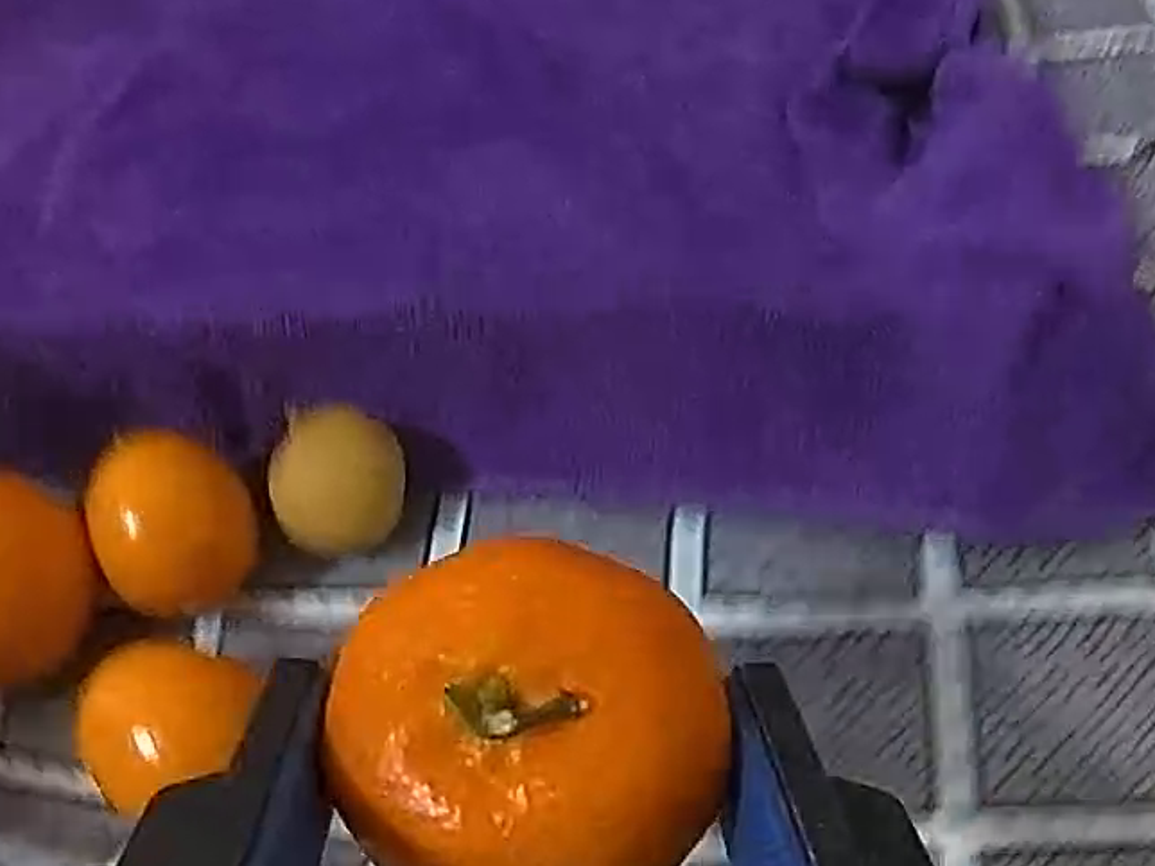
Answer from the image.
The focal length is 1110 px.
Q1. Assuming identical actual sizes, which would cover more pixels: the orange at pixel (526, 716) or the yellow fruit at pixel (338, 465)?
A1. the orange

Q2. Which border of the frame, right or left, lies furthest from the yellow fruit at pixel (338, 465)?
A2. right

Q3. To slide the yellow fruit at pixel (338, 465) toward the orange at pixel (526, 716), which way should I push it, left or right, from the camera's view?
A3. right

